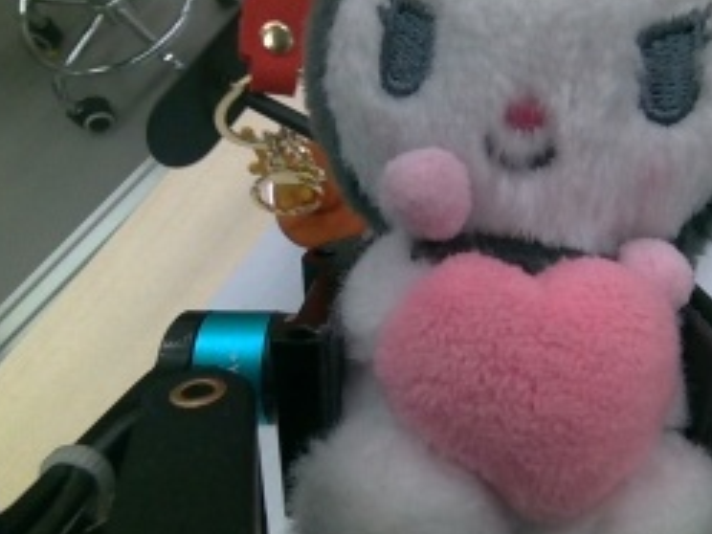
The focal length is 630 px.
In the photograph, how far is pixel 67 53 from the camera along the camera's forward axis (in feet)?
3.938

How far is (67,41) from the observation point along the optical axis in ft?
3.969

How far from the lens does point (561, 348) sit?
6.2cm

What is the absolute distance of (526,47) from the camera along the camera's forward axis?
0.066m

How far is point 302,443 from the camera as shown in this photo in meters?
0.083

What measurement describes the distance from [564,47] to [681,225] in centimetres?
2.7

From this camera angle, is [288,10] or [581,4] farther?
[288,10]

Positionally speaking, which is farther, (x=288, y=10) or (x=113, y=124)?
(x=113, y=124)

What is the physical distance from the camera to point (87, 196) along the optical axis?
113.7 centimetres

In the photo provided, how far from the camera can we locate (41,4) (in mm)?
1200

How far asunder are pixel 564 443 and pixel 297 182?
0.491ft

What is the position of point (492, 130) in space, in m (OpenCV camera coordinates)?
(0.016, -0.016, 0.070)

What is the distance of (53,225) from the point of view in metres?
1.135

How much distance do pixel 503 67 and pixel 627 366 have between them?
0.114ft

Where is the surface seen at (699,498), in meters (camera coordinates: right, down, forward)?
(0.037, 0.025, 0.064)

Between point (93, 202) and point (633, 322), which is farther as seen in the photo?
point (93, 202)

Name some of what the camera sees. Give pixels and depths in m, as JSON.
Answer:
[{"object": "grey-and-white plush toy", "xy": [526, 242], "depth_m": 0.074}, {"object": "gold clasp", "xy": [279, 176], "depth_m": 0.198}]
